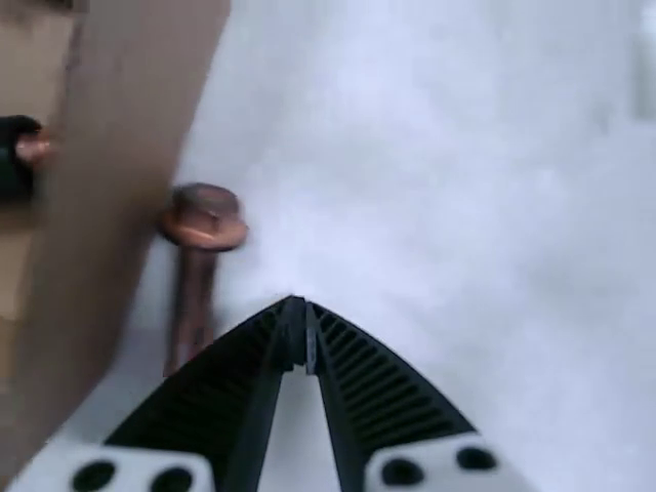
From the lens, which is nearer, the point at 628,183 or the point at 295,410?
the point at 628,183

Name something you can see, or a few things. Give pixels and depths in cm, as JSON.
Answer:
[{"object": "brown cardboard box", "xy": [114, 185], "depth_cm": 8.9}, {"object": "black sleeve", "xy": [12, 169], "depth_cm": 10.3}]

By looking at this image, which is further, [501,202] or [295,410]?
[295,410]

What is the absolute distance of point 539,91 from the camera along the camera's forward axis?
0.350 ft

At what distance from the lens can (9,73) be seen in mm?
113

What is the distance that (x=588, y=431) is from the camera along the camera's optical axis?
0.132m

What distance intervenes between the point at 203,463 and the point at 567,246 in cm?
9.7

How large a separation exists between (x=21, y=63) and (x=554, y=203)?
0.135m

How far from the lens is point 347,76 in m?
0.110

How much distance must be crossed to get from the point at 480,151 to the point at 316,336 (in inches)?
2.40

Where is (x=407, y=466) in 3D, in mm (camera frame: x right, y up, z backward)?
(13, -36, -77)

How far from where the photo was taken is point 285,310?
0.124 meters

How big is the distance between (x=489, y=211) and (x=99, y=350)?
0.108 m

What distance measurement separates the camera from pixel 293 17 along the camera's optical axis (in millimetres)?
107

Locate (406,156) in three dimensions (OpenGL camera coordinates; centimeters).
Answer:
(1.9, 2.2, -11.4)

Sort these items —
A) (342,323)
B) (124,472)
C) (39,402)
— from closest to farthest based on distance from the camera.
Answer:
(124,472)
(39,402)
(342,323)

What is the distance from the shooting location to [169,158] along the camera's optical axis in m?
0.112

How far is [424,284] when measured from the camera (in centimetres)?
12.4
